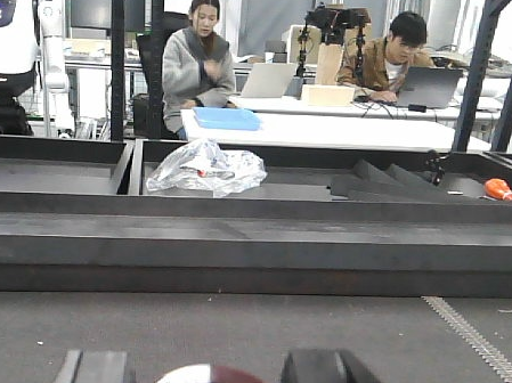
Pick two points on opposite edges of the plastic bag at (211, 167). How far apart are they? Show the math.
Actual span ≈ 25.9 cm
Endpoints: (161, 163), (265, 172)
Span in pixels = √((265 - 161)² + (172 - 163)²) = 104 px
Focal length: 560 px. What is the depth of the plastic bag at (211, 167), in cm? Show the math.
Distance from the camera = focal length × actual span / span in pixels = 560 × 25.9 / 104 = 139.5 cm
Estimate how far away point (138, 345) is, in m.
0.614
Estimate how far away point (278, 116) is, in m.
2.086
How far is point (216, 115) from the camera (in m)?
1.937
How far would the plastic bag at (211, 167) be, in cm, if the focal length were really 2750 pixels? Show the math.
Distance from the camera = focal length × actual span / span in pixels = 2750 × 25.9 / 104 = 684.9 cm
